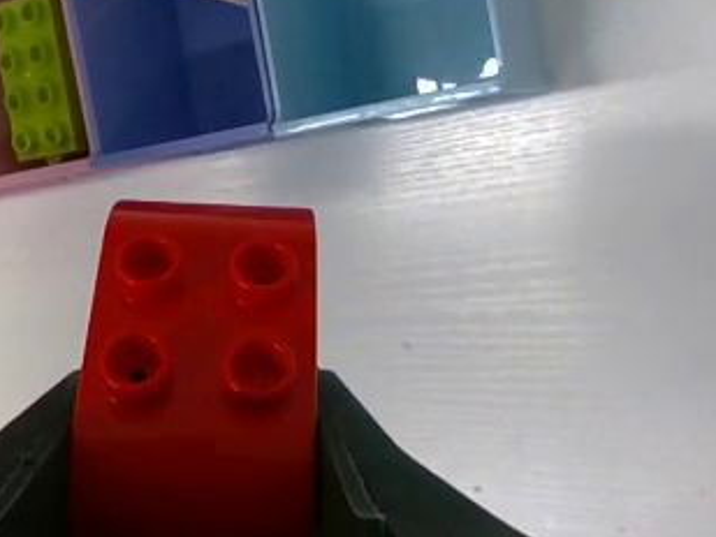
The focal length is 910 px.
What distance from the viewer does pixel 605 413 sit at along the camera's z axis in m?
0.34

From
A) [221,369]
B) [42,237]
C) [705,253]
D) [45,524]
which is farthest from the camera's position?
[42,237]

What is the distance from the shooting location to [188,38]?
375 millimetres

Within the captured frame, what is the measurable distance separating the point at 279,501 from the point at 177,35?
29.5 centimetres

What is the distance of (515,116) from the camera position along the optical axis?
13.19 inches

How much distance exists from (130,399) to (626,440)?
0.860 ft

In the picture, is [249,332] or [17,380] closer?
[249,332]

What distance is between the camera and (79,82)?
0.32 meters

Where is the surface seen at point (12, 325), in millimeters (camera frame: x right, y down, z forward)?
(-175, 29, 444)

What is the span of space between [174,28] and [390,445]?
30.0 centimetres

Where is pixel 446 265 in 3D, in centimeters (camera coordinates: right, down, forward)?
(3.2, -0.1, 35.4)

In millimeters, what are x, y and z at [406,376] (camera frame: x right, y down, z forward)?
(18, 43, 368)

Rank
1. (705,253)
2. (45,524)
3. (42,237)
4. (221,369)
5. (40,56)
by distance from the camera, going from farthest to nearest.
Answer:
(42,237), (40,56), (705,253), (221,369), (45,524)

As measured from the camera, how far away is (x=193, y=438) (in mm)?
114

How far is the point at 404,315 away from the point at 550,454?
75 millimetres

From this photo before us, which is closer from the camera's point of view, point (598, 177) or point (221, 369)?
point (221, 369)

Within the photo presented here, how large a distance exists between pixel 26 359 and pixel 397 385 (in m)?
0.20

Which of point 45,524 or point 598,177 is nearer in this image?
point 45,524

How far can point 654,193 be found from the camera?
32.2 centimetres

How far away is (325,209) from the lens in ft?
1.21

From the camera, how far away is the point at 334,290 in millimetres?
374

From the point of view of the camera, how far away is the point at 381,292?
36.6 centimetres

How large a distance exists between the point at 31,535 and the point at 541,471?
0.28 m
